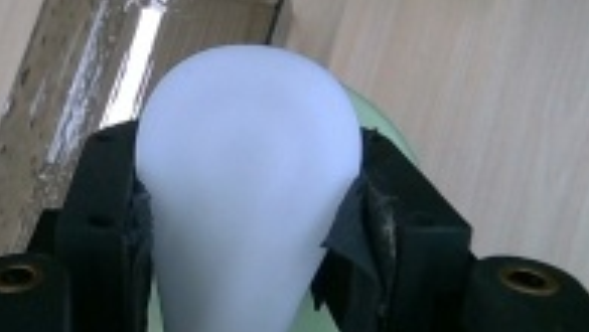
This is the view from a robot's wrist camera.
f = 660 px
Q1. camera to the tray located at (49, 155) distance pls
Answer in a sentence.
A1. The depth is 47.0 centimetres.

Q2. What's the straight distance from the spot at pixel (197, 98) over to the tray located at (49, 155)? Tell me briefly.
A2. 41.4 centimetres or so.

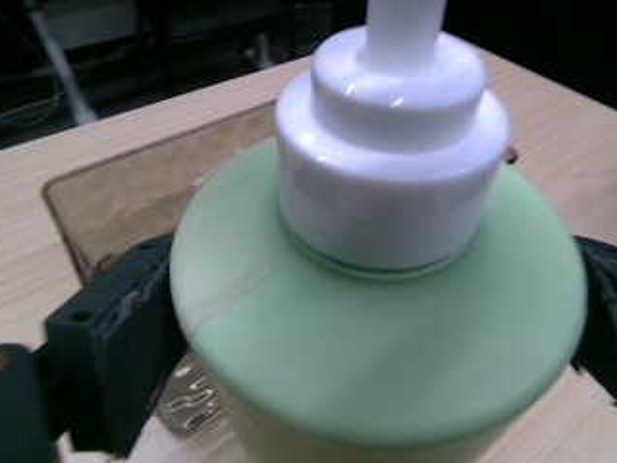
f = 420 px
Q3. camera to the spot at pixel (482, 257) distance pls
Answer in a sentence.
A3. The depth is 6.7 centimetres.

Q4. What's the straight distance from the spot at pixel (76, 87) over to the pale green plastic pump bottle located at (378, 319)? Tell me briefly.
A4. 174.1 centimetres or so.

